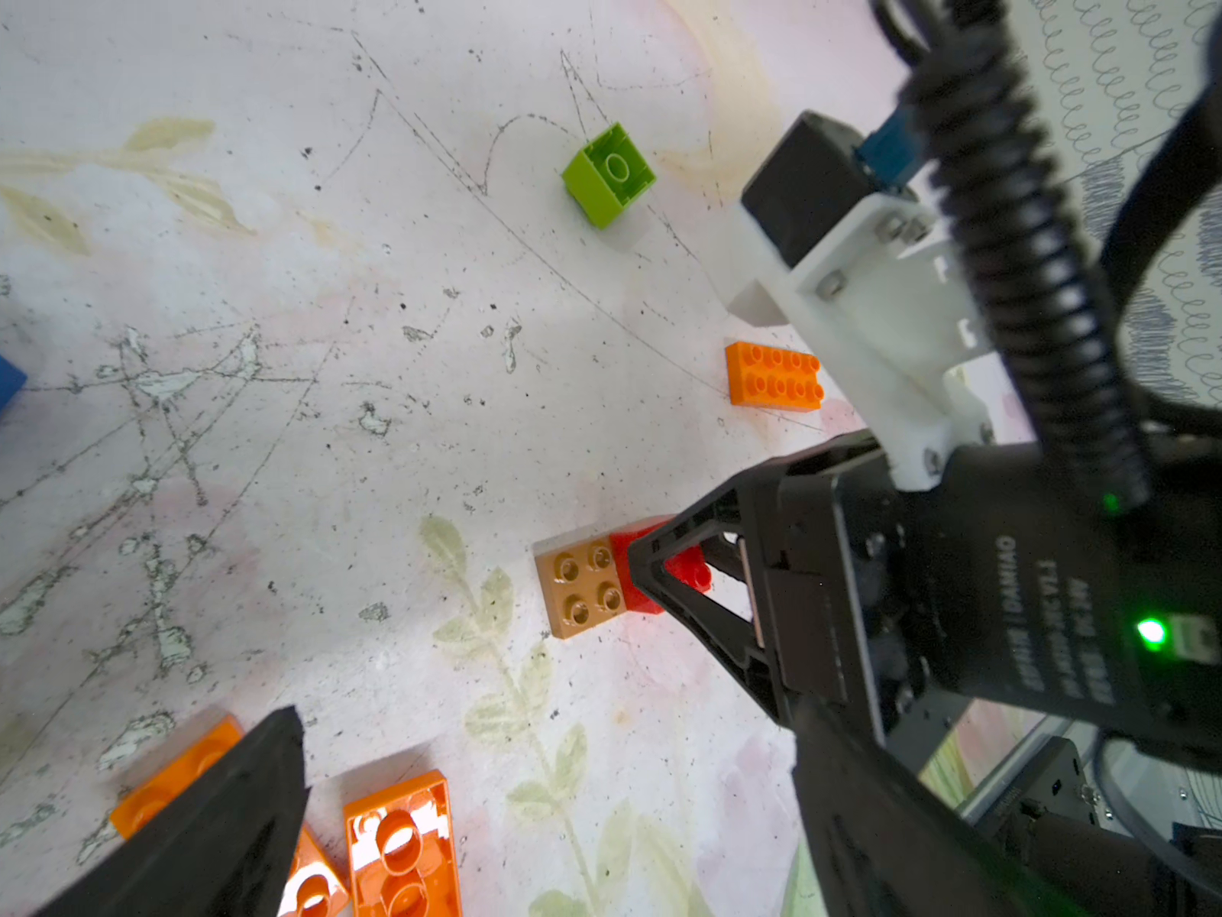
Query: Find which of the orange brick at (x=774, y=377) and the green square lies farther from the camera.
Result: orange brick
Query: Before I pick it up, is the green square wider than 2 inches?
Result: No.
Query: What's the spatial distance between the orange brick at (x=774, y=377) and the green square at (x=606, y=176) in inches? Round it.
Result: 5
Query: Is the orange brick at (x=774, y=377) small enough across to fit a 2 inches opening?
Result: Yes.
